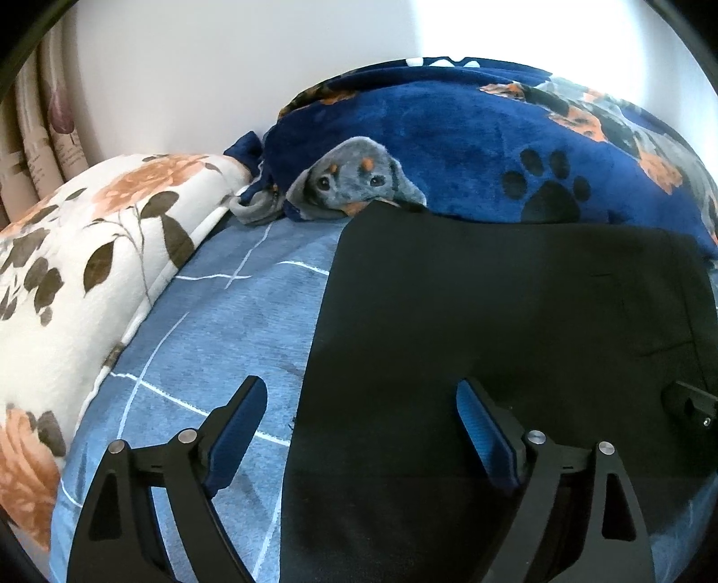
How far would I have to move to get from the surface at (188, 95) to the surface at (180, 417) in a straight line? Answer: 483 mm
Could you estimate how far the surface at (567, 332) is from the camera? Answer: 106 mm
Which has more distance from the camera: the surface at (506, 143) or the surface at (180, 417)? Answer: the surface at (506, 143)
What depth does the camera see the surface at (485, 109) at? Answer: 164 mm
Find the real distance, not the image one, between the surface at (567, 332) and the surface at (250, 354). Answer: 179 mm
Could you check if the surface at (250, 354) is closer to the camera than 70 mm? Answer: no
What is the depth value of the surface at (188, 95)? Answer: 294 mm
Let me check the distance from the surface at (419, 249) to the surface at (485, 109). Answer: 141 mm
